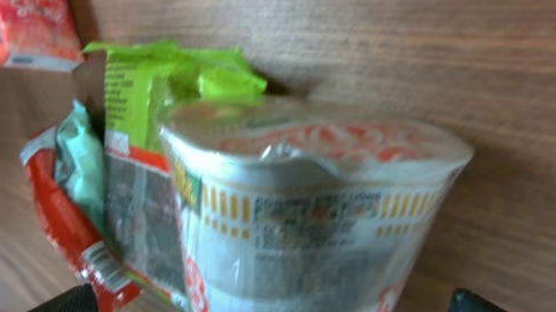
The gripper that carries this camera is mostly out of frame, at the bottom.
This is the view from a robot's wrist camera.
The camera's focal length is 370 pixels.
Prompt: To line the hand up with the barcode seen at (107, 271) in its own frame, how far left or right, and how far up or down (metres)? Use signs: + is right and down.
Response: [-0.102, 0.080]

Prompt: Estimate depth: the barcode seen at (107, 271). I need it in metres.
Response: 0.226

